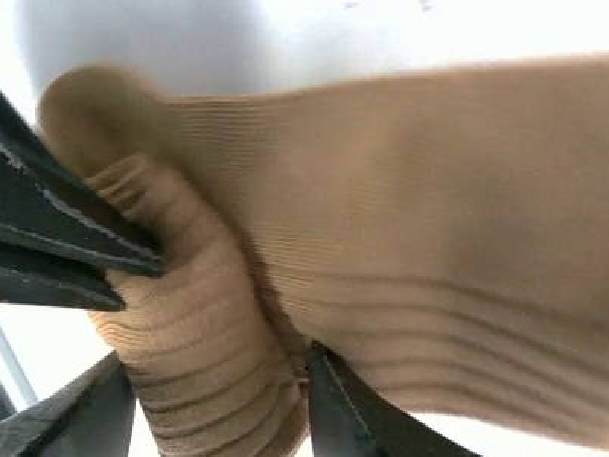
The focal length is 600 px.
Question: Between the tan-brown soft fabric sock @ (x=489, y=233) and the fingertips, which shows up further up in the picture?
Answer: The tan-brown soft fabric sock @ (x=489, y=233) is further up in the picture.

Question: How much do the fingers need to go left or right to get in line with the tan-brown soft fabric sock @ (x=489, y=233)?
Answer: Best guess: 4.9 centimetres to the right.

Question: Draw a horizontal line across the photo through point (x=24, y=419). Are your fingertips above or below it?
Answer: The fingertips appear above point (x=24, y=419) in the photo.

